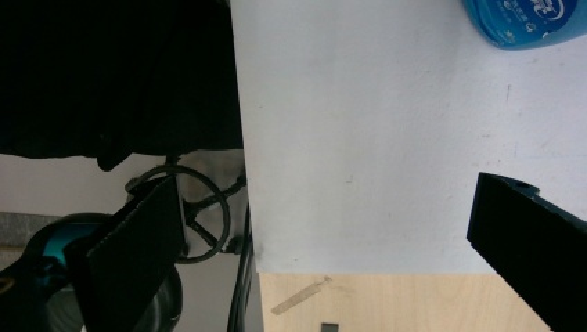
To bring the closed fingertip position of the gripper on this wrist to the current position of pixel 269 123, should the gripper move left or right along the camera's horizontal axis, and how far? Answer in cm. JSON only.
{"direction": "left", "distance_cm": 3.1}

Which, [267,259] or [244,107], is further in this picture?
[267,259]

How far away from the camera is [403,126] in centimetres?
27.3

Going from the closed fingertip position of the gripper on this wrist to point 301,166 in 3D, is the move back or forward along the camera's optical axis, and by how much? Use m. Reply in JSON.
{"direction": "forward", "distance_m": 0.178}

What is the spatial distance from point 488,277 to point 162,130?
419 mm

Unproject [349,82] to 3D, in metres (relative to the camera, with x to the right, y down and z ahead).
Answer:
(0.051, -0.075, 0.267)

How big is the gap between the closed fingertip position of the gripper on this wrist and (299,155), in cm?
17.6

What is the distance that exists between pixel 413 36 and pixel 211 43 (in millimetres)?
234

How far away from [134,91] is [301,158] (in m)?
0.219

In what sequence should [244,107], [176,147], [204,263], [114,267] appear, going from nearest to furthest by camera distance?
[114,267] < [244,107] < [176,147] < [204,263]

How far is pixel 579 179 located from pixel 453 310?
0.608ft

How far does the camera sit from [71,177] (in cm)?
103.9

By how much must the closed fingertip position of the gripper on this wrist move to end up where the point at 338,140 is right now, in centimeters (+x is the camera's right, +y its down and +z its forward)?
(3.4, -3.3, 16.9)

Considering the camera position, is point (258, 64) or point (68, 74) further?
point (68, 74)

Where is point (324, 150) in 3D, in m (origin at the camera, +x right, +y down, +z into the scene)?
(0.031, -0.016, 0.284)

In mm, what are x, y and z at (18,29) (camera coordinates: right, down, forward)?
(-267, -134, 292)

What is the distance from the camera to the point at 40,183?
1.058m

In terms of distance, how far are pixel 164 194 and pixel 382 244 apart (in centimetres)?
26.2

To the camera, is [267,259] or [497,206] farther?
[267,259]

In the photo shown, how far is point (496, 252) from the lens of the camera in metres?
0.086

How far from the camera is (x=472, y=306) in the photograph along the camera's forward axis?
33.8 centimetres

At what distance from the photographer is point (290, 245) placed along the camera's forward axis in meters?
0.313

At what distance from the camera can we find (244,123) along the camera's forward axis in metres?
0.285

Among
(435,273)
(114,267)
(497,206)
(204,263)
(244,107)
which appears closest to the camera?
(114,267)

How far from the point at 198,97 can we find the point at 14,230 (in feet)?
4.086

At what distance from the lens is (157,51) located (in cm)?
34.0

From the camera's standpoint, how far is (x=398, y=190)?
11.35 inches
